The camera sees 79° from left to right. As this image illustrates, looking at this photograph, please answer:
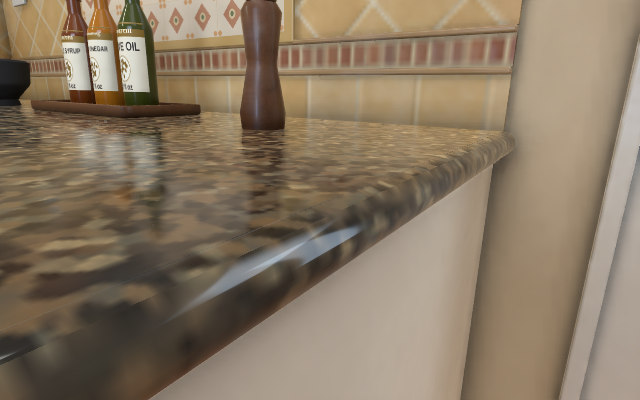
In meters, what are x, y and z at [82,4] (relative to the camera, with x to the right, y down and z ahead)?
(-0.623, -0.513, 1.028)

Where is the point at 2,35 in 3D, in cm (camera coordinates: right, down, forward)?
(-106.6, -55.2, 131.5)

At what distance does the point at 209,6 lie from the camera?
0.783 meters

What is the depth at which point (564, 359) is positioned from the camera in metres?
0.568

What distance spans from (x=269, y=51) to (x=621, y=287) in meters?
0.532

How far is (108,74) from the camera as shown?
734mm

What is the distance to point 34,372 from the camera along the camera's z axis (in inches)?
3.03

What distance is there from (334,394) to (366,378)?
0.049 metres

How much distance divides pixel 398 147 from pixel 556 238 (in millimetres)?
326

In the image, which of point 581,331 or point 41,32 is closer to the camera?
point 581,331

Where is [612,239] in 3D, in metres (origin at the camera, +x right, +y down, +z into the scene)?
(0.361, 0.049, 0.483)

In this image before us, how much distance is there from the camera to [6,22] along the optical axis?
4.310ft

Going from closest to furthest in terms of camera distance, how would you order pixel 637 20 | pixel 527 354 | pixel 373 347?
pixel 373 347 < pixel 637 20 < pixel 527 354

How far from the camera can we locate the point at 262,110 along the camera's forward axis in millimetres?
484

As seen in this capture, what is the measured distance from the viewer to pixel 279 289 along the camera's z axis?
0.132 metres

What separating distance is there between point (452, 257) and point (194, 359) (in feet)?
1.274

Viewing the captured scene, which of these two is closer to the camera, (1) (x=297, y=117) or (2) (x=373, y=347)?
(2) (x=373, y=347)

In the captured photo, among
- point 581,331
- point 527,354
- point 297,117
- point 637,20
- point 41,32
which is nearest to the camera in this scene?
point 637,20

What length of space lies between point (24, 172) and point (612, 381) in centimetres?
68.8

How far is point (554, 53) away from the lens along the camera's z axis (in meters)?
0.497

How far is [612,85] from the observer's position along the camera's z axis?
1.549ft

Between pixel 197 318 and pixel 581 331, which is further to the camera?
pixel 581 331

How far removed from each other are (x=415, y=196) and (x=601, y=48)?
407 millimetres
